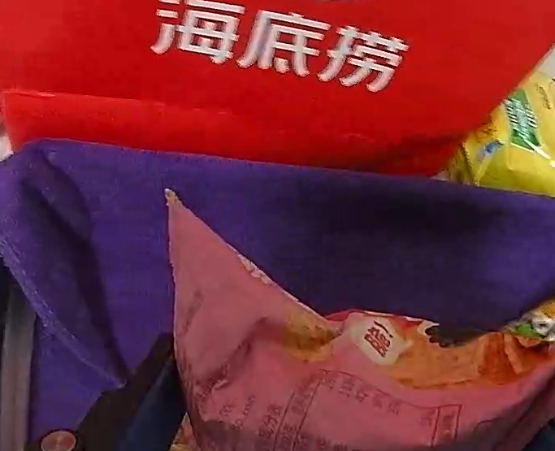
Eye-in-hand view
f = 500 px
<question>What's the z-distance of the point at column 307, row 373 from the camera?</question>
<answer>3.4 in</answer>
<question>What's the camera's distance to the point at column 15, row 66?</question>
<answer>6.7 in</answer>
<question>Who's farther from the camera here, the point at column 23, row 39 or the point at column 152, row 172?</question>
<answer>the point at column 152, row 172</answer>
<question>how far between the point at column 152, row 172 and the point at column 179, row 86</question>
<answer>1.4 in</answer>
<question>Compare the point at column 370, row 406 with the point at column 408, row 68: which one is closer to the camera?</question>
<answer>the point at column 370, row 406</answer>
